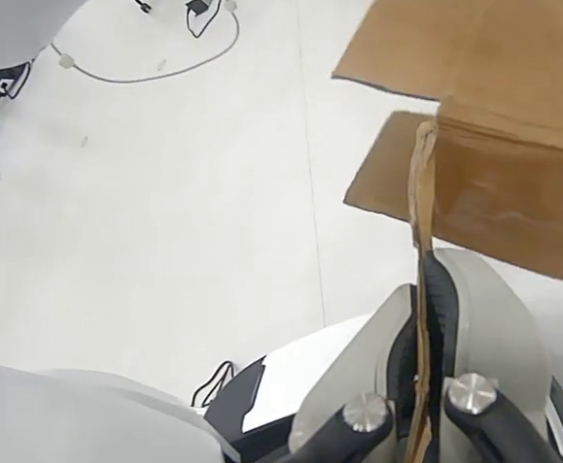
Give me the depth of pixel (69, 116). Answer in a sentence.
The range from the camera to pixel (69, 116) is 3.13 m.
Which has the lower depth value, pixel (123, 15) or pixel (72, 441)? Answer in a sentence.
For pixel (123, 15) versus pixel (72, 441), closer to the camera is pixel (72, 441).
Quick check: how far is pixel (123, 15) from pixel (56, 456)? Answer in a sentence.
distance from pixel (123, 15) to pixel (56, 456) is roughly 3.32 m
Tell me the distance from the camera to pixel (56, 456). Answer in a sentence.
The scene depth at pixel (56, 456) is 0.28 m.
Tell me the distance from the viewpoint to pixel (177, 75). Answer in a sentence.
The camera sees pixel (177, 75) at a depth of 2.32 m.
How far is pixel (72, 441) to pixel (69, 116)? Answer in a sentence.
In the real scene, pixel (72, 441) and pixel (69, 116) are separated by 3.13 m, point to point.
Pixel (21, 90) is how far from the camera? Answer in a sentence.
Pixel (21, 90) sits 4.09 m from the camera.
